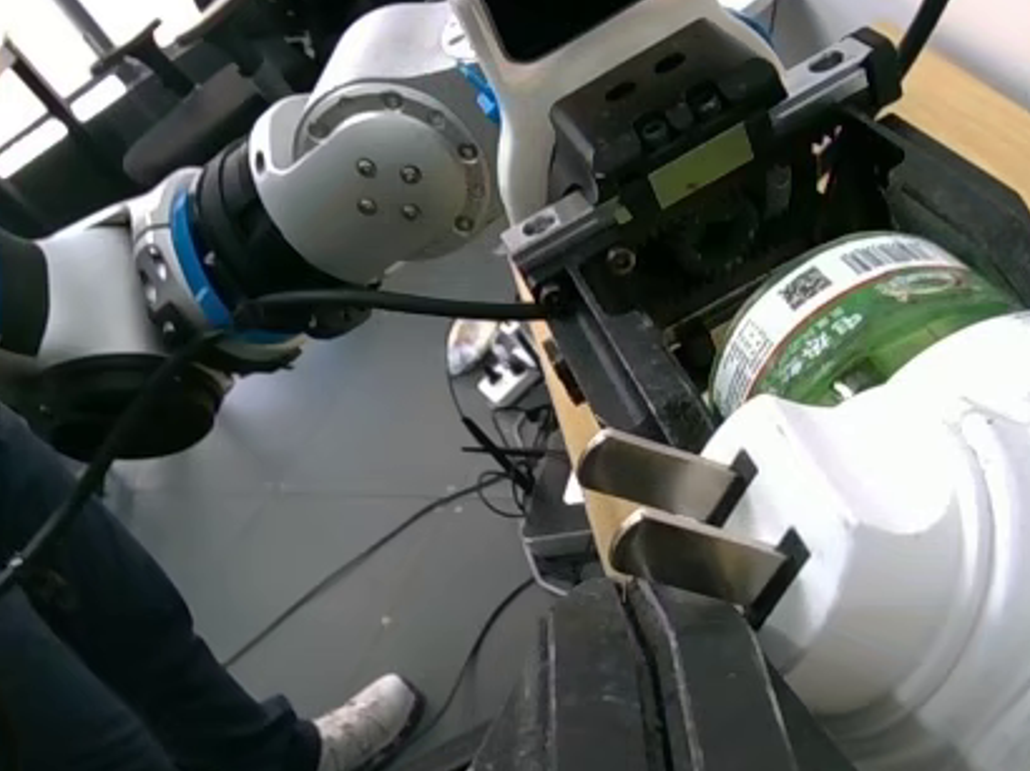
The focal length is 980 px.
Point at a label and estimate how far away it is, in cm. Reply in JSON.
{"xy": [878, 297], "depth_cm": 12.3}
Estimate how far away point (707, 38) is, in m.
0.17
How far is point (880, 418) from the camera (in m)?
0.10
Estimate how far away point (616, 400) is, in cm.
15.2
